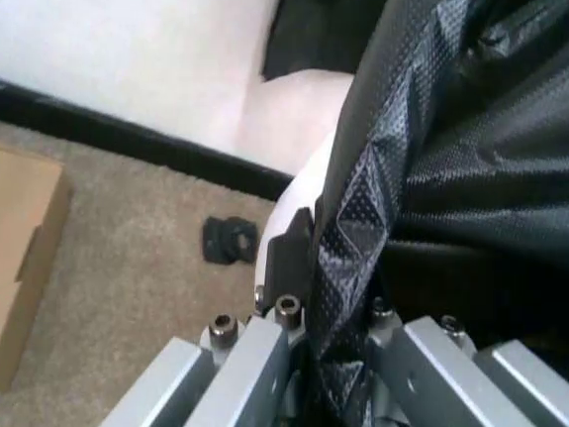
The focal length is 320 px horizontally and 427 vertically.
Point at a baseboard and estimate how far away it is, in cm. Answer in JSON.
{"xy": [5, 102], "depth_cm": 40.6}
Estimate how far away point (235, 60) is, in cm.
39.1
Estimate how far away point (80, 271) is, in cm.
38.7
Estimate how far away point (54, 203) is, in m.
0.36
